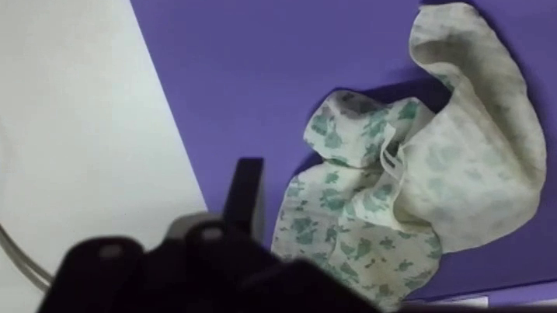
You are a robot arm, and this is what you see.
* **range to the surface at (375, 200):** 13.3 inches
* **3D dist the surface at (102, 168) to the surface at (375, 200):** 7.9 inches
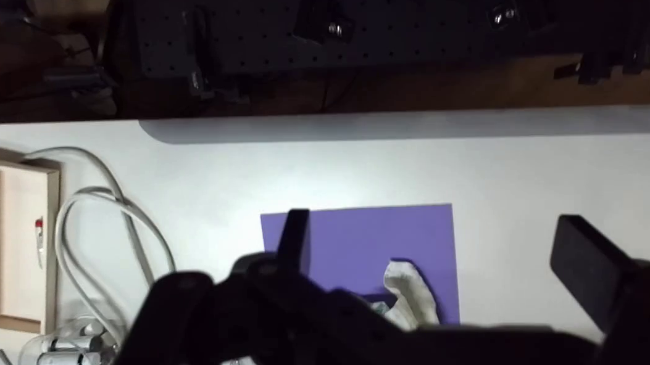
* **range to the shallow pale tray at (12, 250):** 27.2 inches
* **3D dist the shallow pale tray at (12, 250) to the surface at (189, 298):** 28.7 inches
